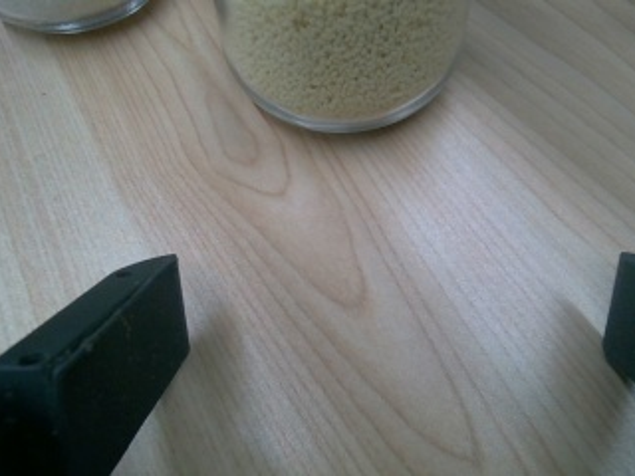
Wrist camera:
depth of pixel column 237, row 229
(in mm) About 96 millimeters.
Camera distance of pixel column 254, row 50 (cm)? About 8.7 centimeters.
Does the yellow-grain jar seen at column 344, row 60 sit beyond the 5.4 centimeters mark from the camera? Yes.
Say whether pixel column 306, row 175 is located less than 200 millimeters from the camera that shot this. Yes.
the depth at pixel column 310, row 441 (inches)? About 3.0 inches.
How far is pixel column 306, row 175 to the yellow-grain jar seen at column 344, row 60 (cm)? About 2.8 centimeters.
